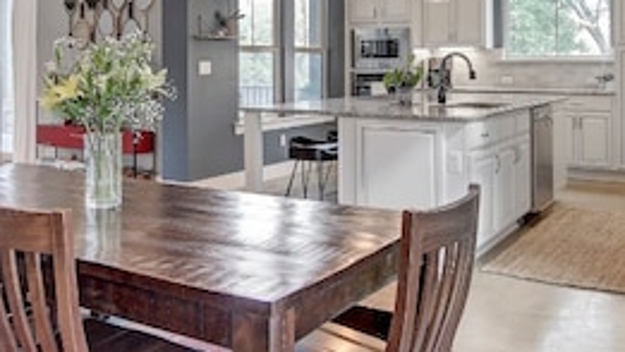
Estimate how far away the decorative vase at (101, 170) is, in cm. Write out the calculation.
Opposite edges: (103, 131), (103, 211)
Physical size ≈ 25.0 cm
Size in the image = 211 - 131 = 80 px
Focal length ≈ 750 px
Distance = focal length · physical size / size in the image = 750 · 25.0 / 80 = 234.4 cm
